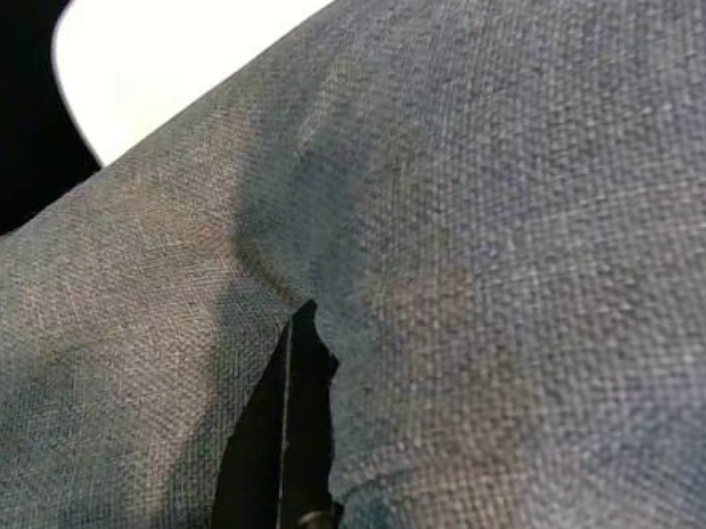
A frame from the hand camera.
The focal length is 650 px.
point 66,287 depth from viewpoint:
115 mm
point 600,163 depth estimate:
63 mm
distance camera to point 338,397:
70 mm
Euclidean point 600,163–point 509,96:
12 mm
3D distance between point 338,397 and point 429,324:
14 mm
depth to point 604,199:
61 mm
